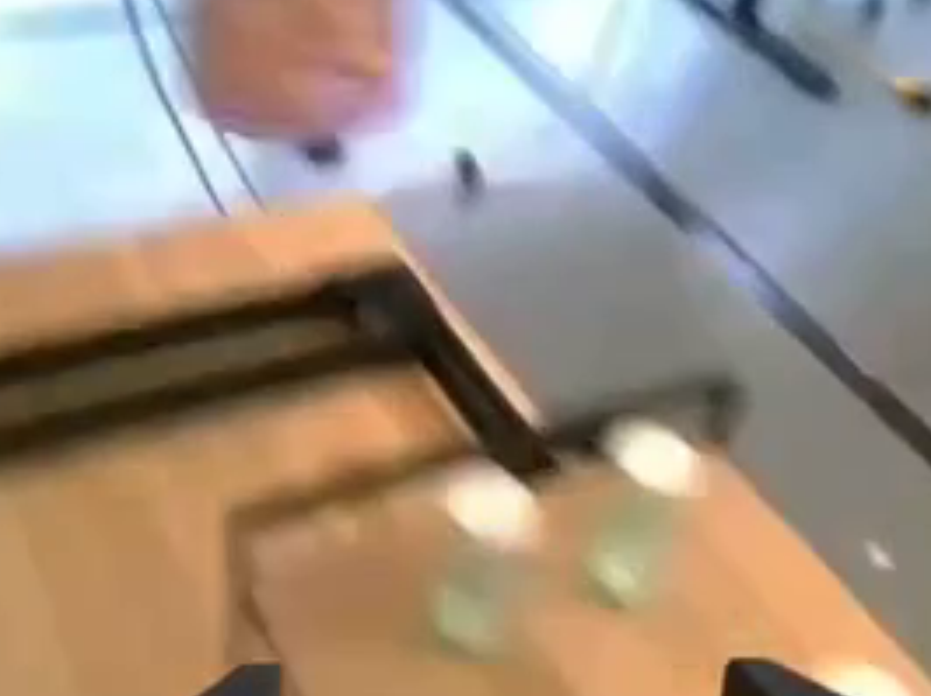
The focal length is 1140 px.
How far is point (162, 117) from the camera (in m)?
2.54
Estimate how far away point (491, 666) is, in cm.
36.9
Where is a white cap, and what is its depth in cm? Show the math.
Position in the image: (488, 498)
Edge pixels: (446, 505), (537, 505)
Size in the image = 537 − 446 = 91 px
Real size ≈ 2.7 cm
Depth = focal length × real size ÷ size in the image = 1140 × 2.7 ÷ 91 = 33.8 cm
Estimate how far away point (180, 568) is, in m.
0.57
